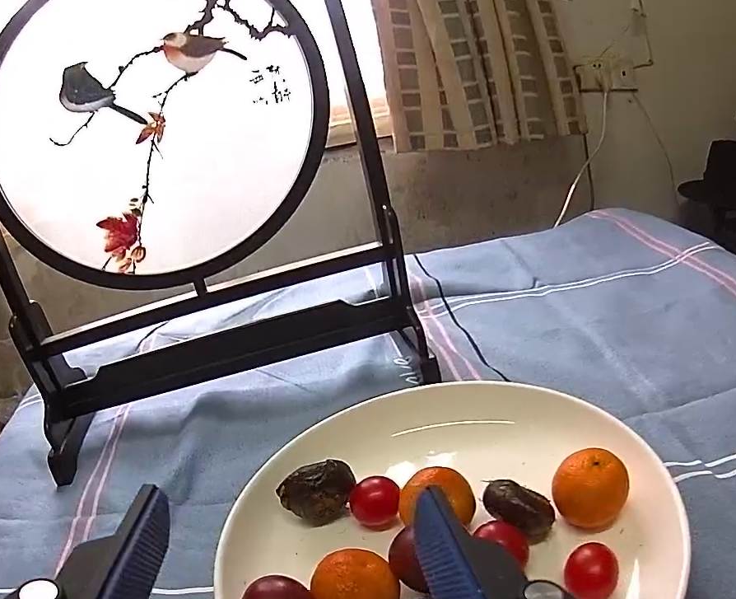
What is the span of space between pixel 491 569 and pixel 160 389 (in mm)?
412

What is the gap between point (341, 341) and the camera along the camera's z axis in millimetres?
459

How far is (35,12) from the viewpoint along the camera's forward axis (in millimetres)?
301

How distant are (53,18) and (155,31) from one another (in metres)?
0.090

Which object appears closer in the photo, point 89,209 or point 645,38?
point 89,209

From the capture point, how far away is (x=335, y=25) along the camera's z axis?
14.63 inches

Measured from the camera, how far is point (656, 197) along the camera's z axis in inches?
46.69

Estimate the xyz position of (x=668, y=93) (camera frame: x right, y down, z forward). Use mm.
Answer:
(835, -582, 1126)

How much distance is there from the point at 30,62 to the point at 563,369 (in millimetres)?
512

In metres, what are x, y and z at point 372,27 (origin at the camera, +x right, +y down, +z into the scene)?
(0.031, -0.608, 1.018)

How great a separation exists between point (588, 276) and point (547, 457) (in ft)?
1.069

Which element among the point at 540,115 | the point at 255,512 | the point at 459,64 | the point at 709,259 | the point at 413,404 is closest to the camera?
the point at 255,512

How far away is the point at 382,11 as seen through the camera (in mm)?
879

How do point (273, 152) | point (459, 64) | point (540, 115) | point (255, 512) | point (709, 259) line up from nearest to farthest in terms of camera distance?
point (255, 512), point (273, 152), point (709, 259), point (459, 64), point (540, 115)

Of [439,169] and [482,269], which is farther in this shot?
[439,169]

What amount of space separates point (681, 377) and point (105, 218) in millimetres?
496

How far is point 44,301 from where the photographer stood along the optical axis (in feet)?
3.518

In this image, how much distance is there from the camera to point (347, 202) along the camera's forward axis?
113.3 centimetres

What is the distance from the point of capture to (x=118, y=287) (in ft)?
1.288

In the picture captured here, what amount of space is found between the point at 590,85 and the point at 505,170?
0.334 m

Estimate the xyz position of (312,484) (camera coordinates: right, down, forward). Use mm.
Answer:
(-31, 106, 277)

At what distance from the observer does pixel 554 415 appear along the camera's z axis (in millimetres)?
316

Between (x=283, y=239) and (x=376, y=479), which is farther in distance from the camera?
(x=283, y=239)
